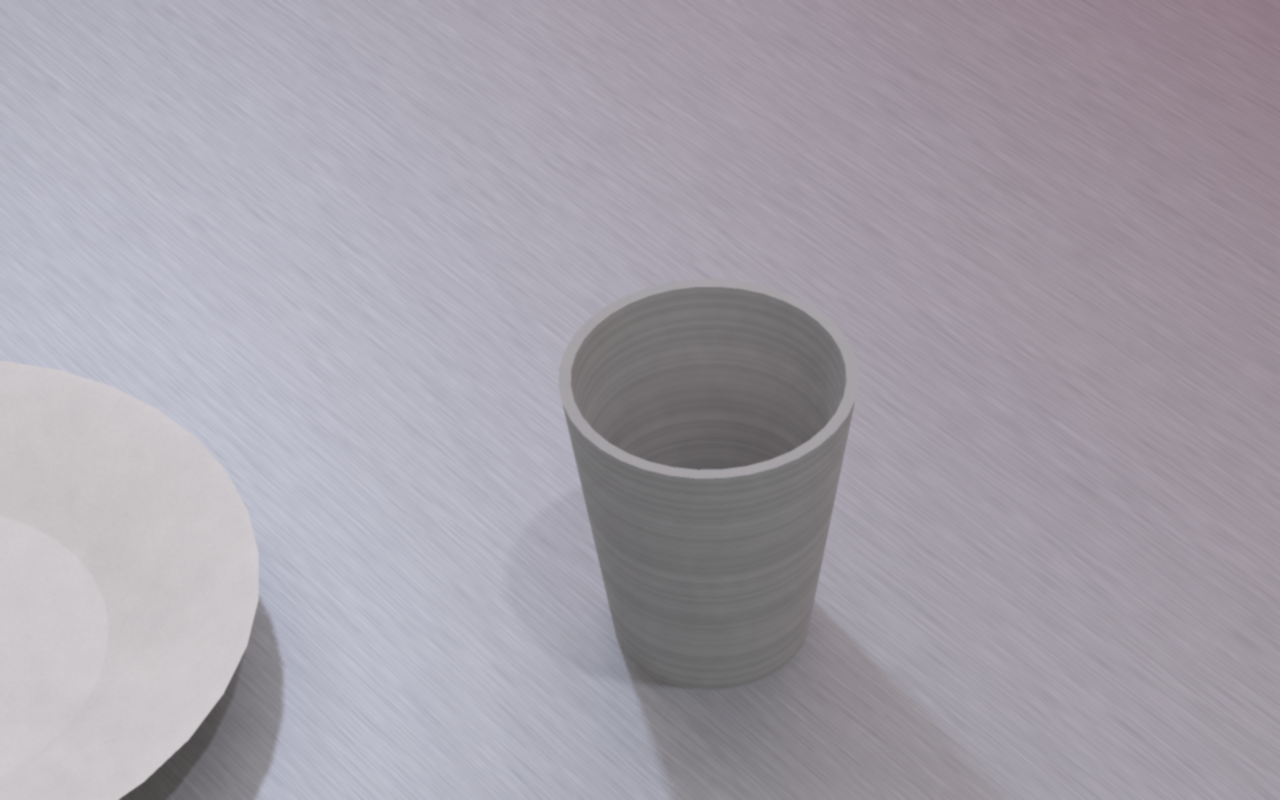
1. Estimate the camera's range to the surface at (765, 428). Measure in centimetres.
84.0
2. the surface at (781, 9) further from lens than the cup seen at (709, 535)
Yes.
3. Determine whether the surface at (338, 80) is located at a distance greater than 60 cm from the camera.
Yes.
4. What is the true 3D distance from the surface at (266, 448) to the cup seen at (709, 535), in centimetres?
17.1
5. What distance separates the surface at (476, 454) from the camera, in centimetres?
90.1
